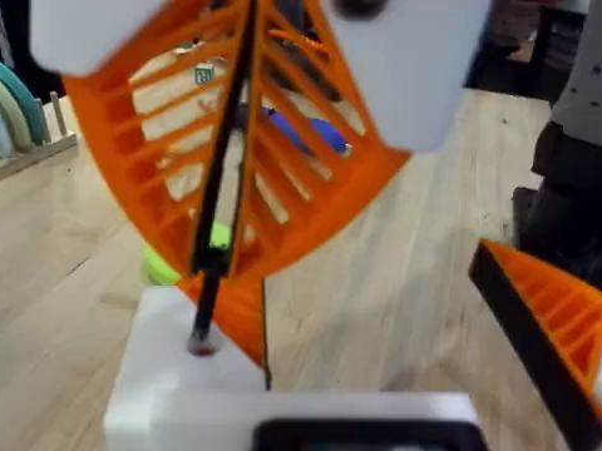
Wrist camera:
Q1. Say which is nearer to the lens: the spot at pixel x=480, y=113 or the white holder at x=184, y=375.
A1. The white holder at x=184, y=375 is in front.

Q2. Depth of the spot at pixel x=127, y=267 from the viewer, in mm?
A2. That's 413 millimeters.

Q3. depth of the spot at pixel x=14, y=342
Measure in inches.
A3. It's roughly 13.1 inches from the lens.

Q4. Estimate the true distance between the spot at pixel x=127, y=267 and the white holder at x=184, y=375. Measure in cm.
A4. About 33.2 centimeters.

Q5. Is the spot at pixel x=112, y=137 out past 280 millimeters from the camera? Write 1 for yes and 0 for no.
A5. 0

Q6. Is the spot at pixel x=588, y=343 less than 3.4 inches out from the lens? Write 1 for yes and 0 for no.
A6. 0

